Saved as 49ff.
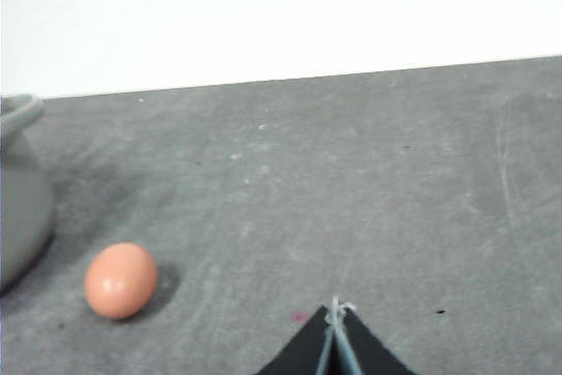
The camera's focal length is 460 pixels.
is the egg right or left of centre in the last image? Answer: left
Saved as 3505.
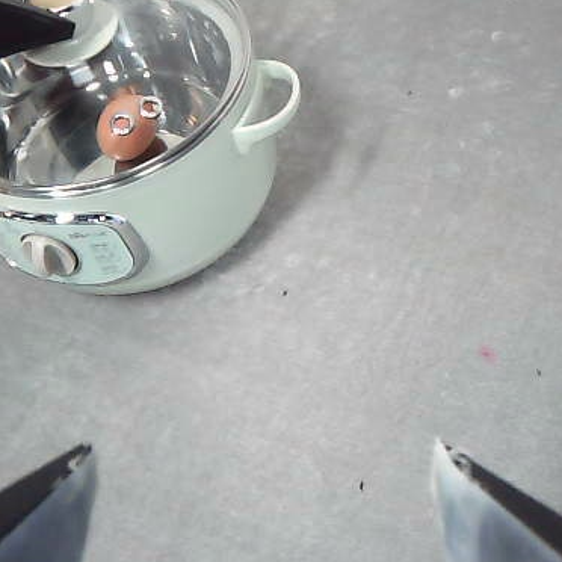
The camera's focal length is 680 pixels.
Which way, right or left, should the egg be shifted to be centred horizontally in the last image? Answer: right
